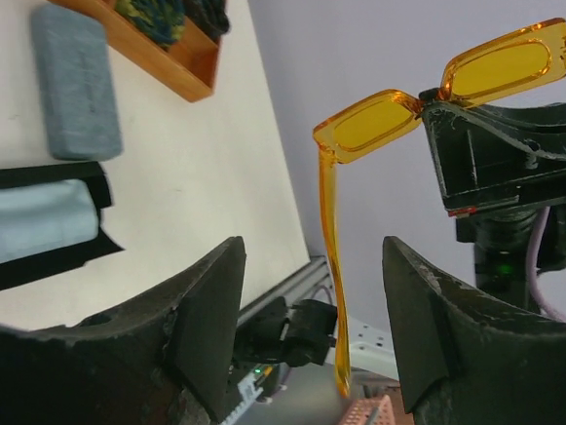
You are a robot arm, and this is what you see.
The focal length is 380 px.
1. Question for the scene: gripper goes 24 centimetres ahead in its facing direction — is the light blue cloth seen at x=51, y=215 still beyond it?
No.
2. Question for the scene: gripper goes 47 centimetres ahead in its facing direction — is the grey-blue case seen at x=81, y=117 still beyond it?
No.
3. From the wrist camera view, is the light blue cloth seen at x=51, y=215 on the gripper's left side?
Yes.
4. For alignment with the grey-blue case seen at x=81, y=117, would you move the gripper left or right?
Left.
